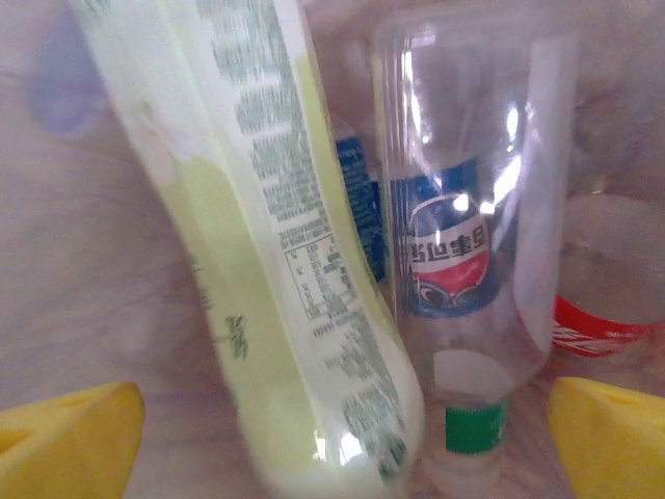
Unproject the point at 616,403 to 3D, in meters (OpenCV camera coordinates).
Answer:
(0.052, 0.028, 0.075)

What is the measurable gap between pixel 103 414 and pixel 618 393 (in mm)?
101

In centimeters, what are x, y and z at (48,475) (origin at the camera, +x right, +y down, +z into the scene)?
(-4.7, 3.7, 6.5)

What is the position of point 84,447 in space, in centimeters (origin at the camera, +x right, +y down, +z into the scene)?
(-4.6, 3.6, 7.4)

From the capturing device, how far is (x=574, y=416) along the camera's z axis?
0.083 meters

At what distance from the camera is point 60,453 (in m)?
0.068

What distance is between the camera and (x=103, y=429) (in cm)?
7.9

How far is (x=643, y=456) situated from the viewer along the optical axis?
0.065 m

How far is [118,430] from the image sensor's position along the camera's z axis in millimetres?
85

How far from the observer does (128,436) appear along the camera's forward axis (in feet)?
0.290

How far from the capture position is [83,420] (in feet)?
0.243

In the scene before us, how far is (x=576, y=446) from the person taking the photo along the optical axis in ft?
0.272

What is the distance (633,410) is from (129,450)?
0.102 m

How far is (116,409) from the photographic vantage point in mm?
84
